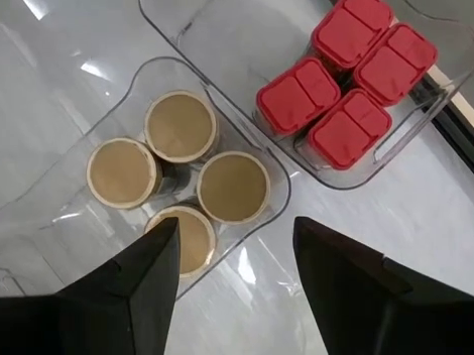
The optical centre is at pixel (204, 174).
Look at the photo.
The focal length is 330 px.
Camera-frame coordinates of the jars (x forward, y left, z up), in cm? (26.3, 2.4, 4.0)
